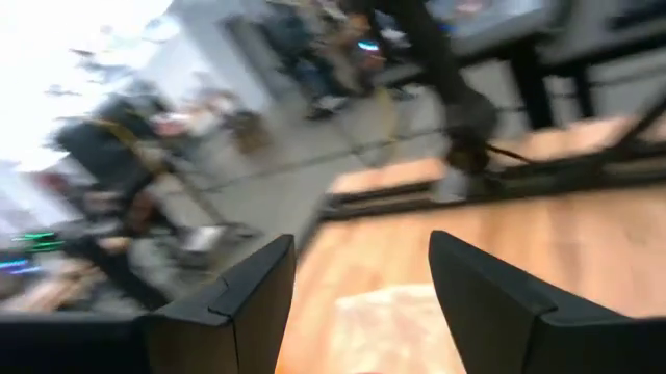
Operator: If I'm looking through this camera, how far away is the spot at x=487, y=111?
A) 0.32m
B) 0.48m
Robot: B) 0.48m
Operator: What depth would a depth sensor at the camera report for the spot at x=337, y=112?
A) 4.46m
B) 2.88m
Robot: A) 4.46m
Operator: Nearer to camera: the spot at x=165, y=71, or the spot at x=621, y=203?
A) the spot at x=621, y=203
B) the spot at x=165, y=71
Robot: A) the spot at x=621, y=203
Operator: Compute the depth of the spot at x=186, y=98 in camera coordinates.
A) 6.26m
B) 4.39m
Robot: B) 4.39m
